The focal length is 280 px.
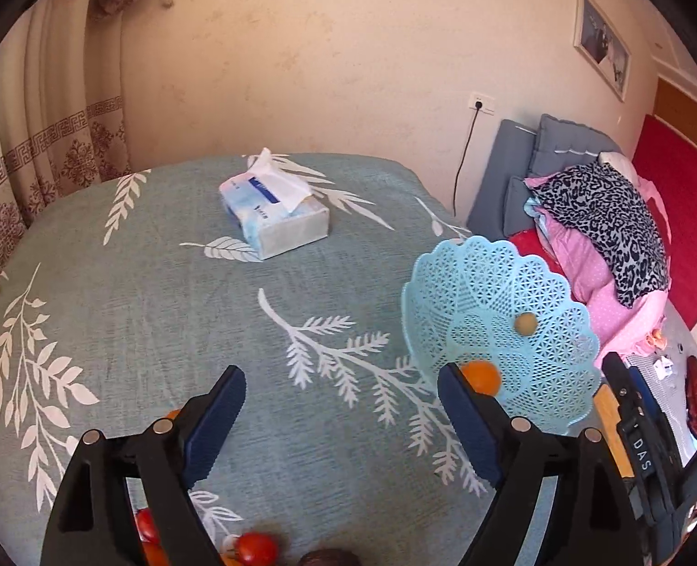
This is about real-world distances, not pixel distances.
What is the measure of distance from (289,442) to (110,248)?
1.079 ft

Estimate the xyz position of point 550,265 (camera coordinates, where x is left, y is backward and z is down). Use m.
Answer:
(-0.958, -1.086, -0.089)

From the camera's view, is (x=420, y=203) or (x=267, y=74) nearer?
(x=420, y=203)

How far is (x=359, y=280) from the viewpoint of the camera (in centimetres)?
30.1

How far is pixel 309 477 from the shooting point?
160mm

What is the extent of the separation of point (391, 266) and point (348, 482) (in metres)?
0.233

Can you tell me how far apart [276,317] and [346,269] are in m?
0.098

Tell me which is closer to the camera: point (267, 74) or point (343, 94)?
point (267, 74)

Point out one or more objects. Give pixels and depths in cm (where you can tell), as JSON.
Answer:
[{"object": "small tan fruit", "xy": [525, 323], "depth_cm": 25.1}, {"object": "tissue pack", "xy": [276, 214], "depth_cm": 28.2}, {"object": "light blue lattice basket", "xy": [528, 282], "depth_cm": 27.7}, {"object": "orange fruit", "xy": [482, 377], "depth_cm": 20.1}, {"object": "red tomato", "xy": [256, 549]}, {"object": "teal leaf-print cloth", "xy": [161, 310], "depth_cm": 23.0}]

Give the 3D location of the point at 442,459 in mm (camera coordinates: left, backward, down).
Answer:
(-74, -180, 136)

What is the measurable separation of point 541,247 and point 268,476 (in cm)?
145.0

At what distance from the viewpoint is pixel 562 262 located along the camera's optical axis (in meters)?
1.036

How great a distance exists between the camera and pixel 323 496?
0.152 metres

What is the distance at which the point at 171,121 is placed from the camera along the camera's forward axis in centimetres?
75.6

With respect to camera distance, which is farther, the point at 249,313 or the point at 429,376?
the point at 249,313

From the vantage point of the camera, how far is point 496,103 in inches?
42.33

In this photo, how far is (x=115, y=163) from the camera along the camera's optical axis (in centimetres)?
68.6

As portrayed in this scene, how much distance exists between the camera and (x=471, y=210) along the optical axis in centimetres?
152.0
